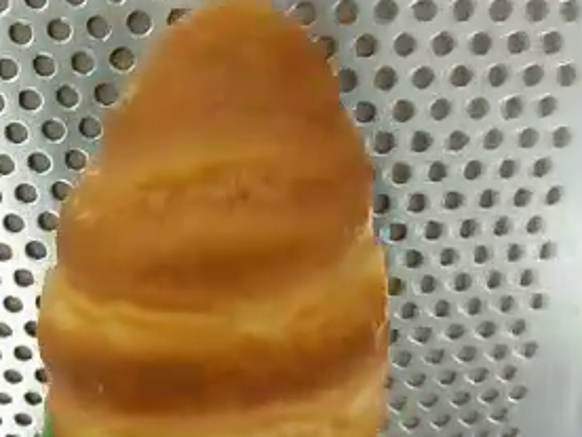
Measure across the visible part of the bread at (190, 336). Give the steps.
Real size: about 5.1 cm
Opposite edges: (39, 336), (386, 336)
Apparent size = 386 - 39 = 347 px
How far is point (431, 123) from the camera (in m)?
0.156
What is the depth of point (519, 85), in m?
0.152
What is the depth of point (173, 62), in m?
0.104
